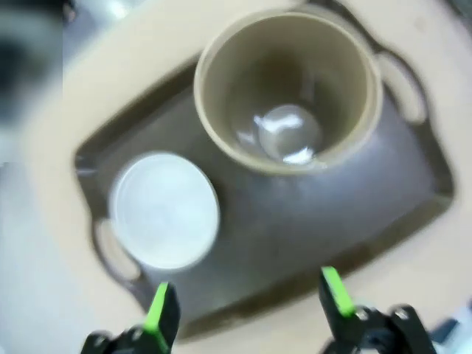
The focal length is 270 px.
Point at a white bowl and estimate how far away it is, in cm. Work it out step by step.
Location: (164, 210)
Endpoints: (126, 172), (206, 253)
Apparent size = √((206 − 126)² + (253 − 172)²) = 114 px
True size ≈ 13.0 cm
Depth = focal length × true size ÷ apparent size = 270 × 13.0 ÷ 114 = 30.8 cm
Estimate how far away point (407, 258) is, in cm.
27.0
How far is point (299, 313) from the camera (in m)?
0.287
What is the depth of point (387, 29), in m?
0.261
